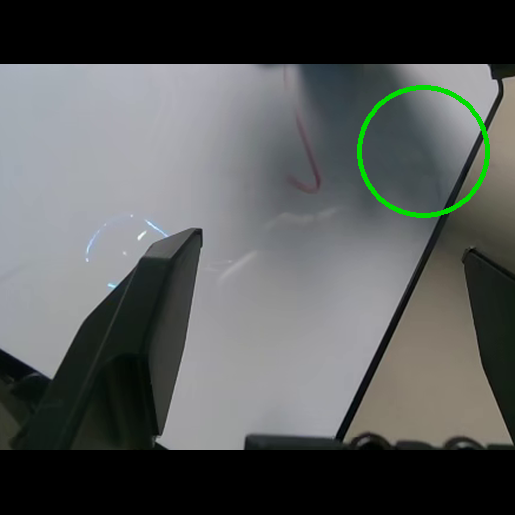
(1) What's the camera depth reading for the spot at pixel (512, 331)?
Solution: About 9.5 cm
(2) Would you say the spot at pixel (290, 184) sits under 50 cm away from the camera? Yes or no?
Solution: Yes
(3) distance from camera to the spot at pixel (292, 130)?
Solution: About 23.2 cm
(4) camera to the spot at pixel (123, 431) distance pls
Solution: About 8.6 cm
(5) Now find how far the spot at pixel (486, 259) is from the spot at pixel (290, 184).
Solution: About 13.4 cm
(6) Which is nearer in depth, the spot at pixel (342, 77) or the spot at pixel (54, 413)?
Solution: The spot at pixel (54, 413)
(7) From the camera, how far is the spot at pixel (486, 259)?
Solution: About 10.7 cm
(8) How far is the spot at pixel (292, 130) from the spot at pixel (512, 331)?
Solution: About 16.3 cm
